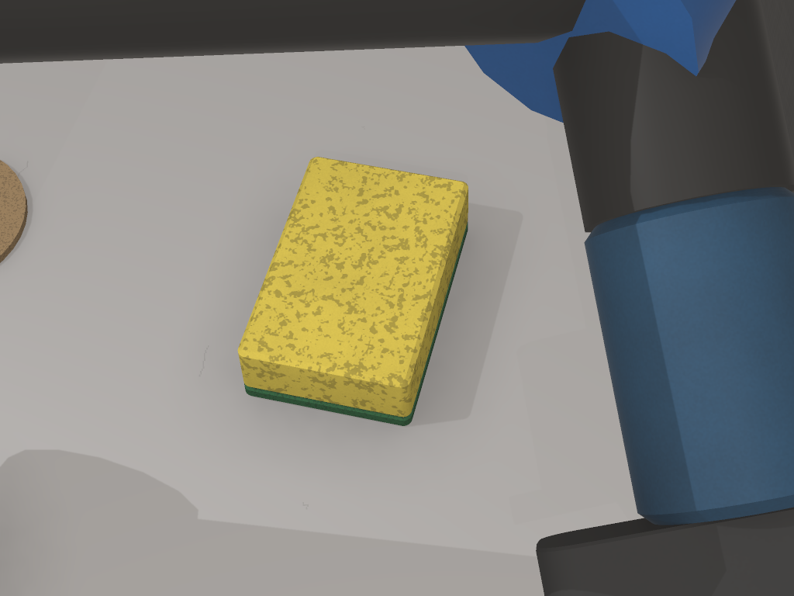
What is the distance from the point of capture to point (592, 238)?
0.378 metres

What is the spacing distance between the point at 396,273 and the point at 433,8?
33.5 cm

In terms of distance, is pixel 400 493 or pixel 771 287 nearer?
pixel 771 287

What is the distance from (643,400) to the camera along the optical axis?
0.368 m

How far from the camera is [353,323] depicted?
2.174 feet

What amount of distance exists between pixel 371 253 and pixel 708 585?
1.127 ft

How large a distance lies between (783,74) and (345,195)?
2.134 feet

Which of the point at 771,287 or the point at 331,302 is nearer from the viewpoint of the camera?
the point at 771,287

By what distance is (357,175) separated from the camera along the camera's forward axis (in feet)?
2.334

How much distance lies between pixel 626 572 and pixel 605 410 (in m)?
0.310

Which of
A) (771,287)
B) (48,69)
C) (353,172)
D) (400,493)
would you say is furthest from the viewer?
(48,69)

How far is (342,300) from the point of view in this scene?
0.670 metres

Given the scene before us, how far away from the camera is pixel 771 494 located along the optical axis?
354 millimetres

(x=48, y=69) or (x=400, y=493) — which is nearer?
(x=400, y=493)

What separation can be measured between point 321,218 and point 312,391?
0.081 m

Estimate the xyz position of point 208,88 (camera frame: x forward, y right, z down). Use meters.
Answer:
(0.792, -0.094, -0.104)

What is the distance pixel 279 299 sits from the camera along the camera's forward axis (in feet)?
2.202

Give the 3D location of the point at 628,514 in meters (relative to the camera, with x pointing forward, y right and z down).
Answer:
(0.641, 0.093, 0.087)

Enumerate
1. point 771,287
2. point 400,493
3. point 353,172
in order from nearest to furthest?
point 771,287
point 400,493
point 353,172

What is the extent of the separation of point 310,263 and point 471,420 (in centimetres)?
9.6

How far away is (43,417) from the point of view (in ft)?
2.224

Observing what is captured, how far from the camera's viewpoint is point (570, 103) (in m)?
0.380

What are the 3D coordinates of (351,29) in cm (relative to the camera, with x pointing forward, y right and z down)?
(34.4, -1.0, -5.8)
